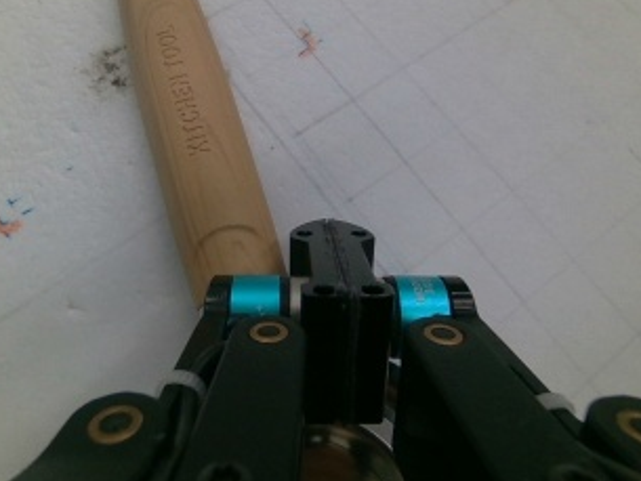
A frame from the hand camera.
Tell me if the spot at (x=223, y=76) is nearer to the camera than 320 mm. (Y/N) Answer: Y
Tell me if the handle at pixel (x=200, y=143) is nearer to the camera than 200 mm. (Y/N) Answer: Y
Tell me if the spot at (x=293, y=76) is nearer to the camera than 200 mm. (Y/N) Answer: Y
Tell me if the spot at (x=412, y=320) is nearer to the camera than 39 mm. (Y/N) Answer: N
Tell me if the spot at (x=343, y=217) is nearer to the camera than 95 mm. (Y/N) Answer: N
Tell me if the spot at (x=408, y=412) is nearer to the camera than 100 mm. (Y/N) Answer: Y
